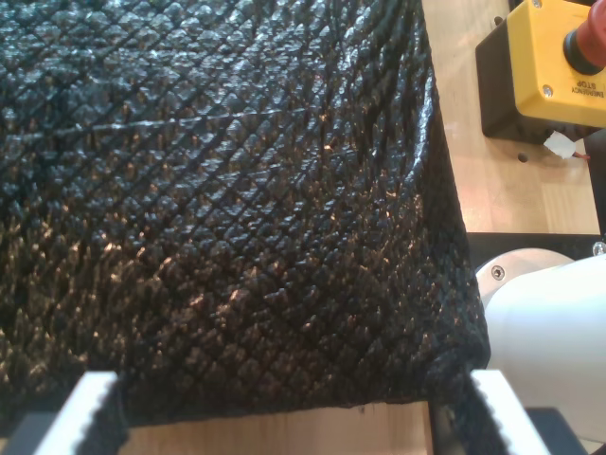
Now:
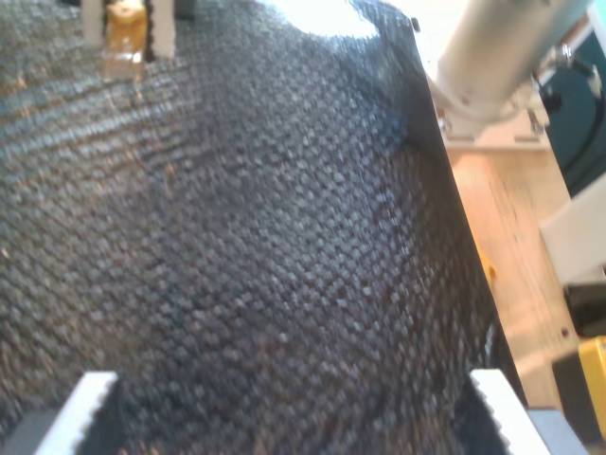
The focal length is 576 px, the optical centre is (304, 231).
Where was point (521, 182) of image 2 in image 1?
out of view
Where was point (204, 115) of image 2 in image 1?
out of view
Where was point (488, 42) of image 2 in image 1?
out of view
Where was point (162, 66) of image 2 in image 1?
out of view
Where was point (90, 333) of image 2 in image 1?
out of view
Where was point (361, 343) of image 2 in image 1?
out of view
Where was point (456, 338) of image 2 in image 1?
out of view
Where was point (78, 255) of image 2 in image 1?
out of view
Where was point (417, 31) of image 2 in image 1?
out of view
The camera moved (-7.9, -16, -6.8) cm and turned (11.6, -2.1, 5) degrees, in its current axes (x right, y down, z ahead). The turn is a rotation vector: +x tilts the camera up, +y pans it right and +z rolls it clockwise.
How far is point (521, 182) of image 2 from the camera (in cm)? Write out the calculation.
Same point in image 1: out of view, so can't triangulate
Estimated depth ≈ 56.3 cm
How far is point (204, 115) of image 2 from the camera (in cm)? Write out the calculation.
Same point in image 1: out of view, so can't triangulate
Estimated depth ≈ 41.1 cm
